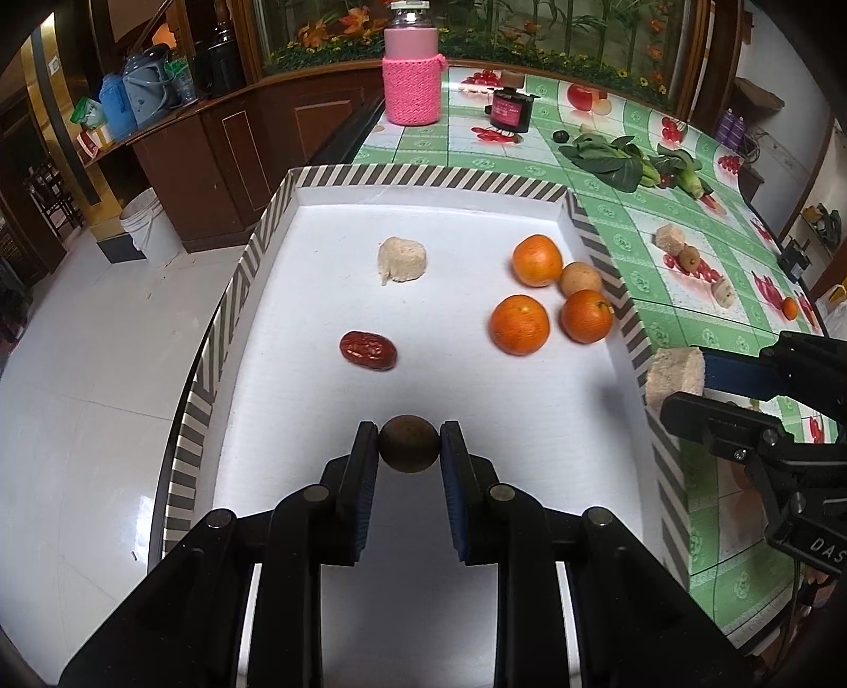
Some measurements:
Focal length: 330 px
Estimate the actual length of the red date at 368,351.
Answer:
approximately 1.1 inches
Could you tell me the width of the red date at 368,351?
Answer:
approximately 0.7 inches
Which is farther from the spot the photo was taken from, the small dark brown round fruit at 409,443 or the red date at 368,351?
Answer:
the red date
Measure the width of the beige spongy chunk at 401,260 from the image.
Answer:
approximately 1.2 inches
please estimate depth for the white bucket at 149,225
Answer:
approximately 45.8 inches
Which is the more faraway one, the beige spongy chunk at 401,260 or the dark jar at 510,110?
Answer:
the dark jar
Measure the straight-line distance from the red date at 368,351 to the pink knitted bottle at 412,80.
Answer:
approximately 14.3 inches
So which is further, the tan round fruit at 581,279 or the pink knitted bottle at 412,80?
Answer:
the pink knitted bottle
